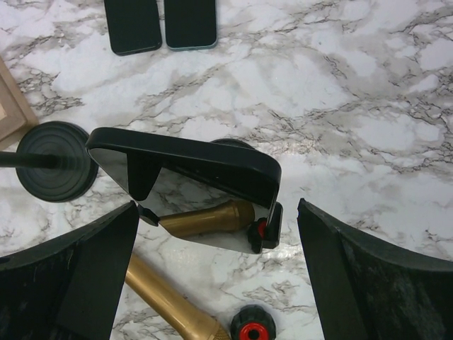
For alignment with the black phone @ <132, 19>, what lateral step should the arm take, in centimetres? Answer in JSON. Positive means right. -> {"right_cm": -12.2}
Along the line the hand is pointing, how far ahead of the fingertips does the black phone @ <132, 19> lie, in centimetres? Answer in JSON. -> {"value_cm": 31.9}
